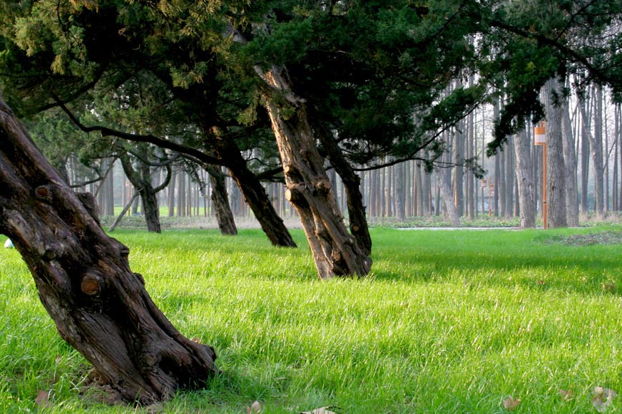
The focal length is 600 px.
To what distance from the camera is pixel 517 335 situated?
4.31 meters

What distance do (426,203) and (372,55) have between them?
130ft

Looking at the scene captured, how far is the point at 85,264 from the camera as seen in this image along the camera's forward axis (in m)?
2.85

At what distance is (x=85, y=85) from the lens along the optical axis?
9.77 metres

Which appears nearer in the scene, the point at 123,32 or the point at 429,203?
the point at 123,32

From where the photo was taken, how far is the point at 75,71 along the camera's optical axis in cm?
854

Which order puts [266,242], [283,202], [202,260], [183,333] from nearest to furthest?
[183,333], [202,260], [266,242], [283,202]

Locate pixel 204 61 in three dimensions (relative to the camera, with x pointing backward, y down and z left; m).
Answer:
(-9.10, -2.22, 1.63)

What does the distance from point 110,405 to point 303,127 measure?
541 cm

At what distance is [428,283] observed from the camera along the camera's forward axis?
6741 millimetres

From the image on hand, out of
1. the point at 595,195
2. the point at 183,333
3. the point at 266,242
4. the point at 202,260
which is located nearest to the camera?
the point at 183,333

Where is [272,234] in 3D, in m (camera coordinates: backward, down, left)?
(-12.44, 0.57, 0.80)

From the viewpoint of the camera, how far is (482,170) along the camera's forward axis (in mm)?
11637

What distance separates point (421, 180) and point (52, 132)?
3345cm

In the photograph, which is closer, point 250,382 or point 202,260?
point 250,382

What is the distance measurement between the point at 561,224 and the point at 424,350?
21.8 meters

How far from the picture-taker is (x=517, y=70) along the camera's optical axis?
6.79 metres

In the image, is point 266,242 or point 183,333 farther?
point 266,242

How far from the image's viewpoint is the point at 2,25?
828 cm

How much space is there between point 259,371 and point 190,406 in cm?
62

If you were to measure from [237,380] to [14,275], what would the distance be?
12.4 ft

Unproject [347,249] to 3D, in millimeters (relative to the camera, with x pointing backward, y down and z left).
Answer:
(-7410, 534, -449)

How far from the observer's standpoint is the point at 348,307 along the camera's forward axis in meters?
5.09
